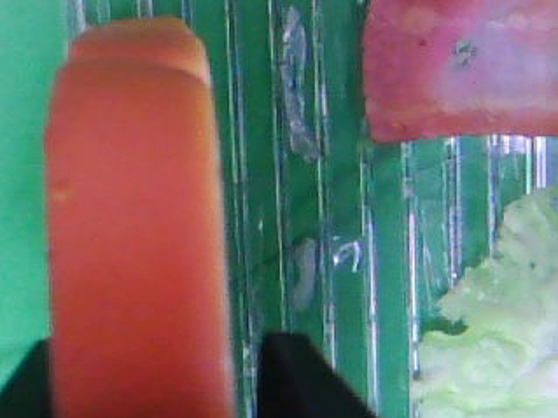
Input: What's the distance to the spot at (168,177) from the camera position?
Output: 8.8 cm
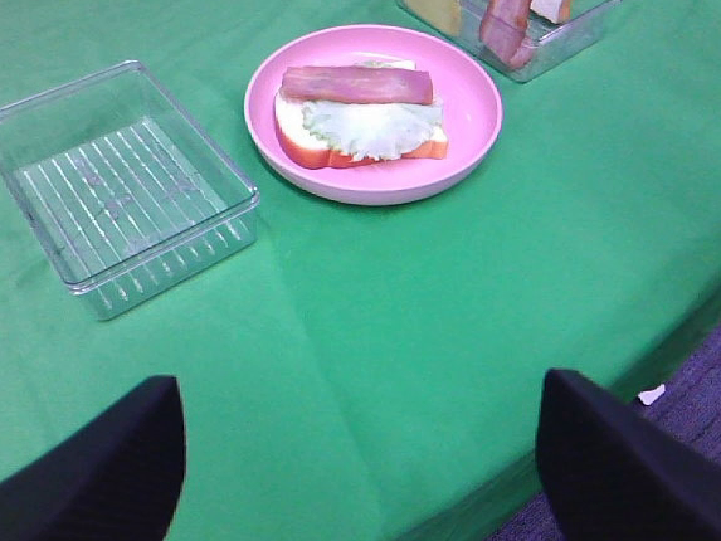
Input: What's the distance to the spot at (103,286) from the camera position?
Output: 38.6 cm
